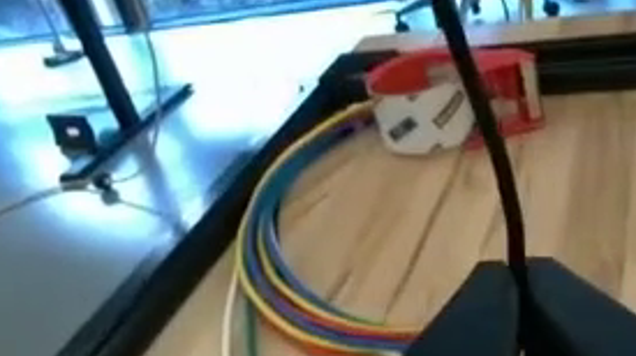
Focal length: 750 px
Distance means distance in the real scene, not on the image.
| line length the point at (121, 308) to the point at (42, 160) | 282.6 cm. |
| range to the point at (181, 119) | 312.0 cm. |
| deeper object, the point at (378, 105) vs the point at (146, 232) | The point at (146, 232). |
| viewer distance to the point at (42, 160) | 313.8 cm. |
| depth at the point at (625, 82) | 57.0 cm. |
